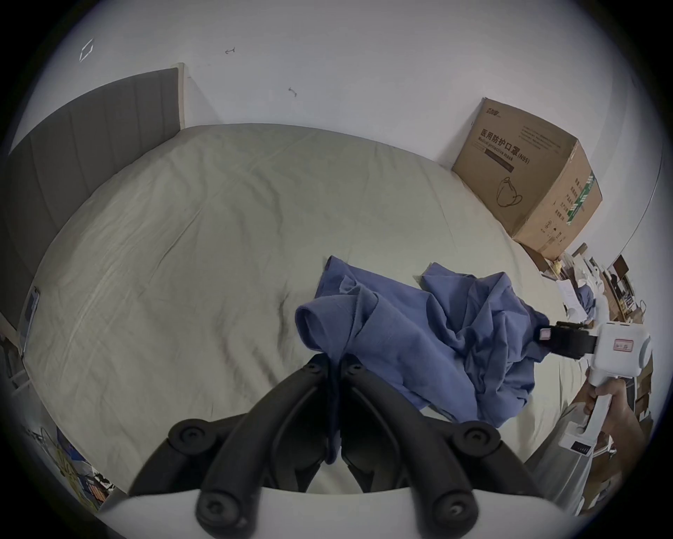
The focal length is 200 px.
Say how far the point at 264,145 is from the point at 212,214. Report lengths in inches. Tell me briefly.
About 15.2 inches apart.
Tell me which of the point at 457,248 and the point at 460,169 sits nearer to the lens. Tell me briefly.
Closer: the point at 457,248
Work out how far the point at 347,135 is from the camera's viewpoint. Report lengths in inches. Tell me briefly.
The depth is 30.9 inches.
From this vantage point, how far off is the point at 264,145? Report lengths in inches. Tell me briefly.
It's about 20.6 inches away.
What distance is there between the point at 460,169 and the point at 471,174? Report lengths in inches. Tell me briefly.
3.9 inches
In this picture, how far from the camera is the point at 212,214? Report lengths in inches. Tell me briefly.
11.1 inches or so.
